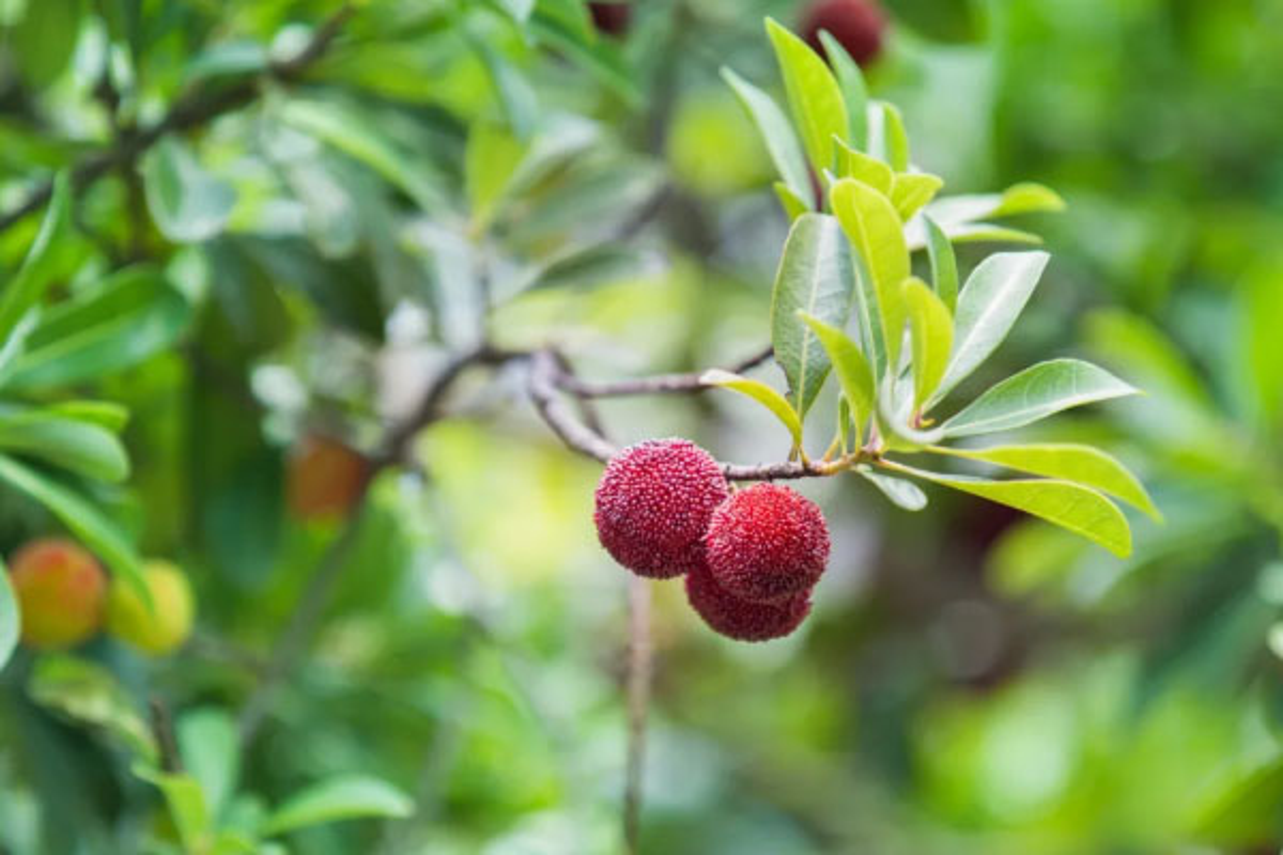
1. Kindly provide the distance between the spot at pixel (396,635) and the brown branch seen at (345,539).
Approximately 9.3 centimeters.
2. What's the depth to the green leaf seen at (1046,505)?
36.1 centimeters, roughly.
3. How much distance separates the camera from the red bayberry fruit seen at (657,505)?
36.4 centimeters.
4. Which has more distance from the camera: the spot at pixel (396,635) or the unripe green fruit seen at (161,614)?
The spot at pixel (396,635) sits farther back.
